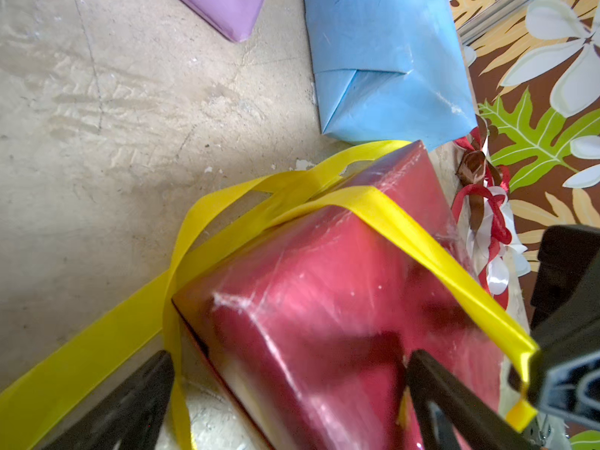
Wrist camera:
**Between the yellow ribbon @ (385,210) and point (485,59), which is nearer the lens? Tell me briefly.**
Of point (485,59) and the yellow ribbon @ (385,210), the camera is closer to the yellow ribbon @ (385,210).

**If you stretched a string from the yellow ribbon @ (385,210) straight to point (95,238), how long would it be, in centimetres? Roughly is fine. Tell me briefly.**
Point (95,238) lies at a distance from the yellow ribbon @ (385,210) of about 12 cm.

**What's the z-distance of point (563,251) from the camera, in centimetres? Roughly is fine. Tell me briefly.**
In camera coordinates, point (563,251) has a depth of 13 cm.

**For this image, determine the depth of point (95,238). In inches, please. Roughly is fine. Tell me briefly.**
The distance between the lens and point (95,238) is 4 in.

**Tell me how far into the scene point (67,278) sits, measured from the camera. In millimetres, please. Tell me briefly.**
From the lens, point (67,278) is about 96 mm away.

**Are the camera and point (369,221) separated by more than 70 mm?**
yep

